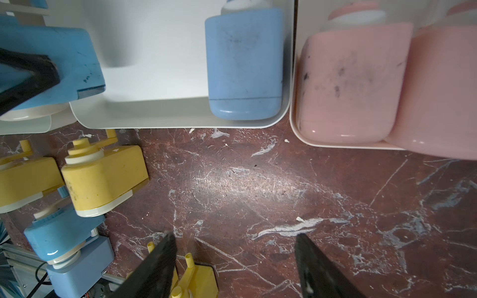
Relative to my gripper, is the white tray at column 156, row 93 on the left or the right?
left
sideways offset the light blue pencil sharpener at column 65, row 240 vs gripper
(Unit: millimeters) Count left as positive.
269
What is the remaining forward travel for the fingers to reach the light blue pencil sharpener at column 65, row 240? (Unit: millimeters)
110
Distance of the white tray at column 156, row 93 from the lens? (Unit: millimeters)
222
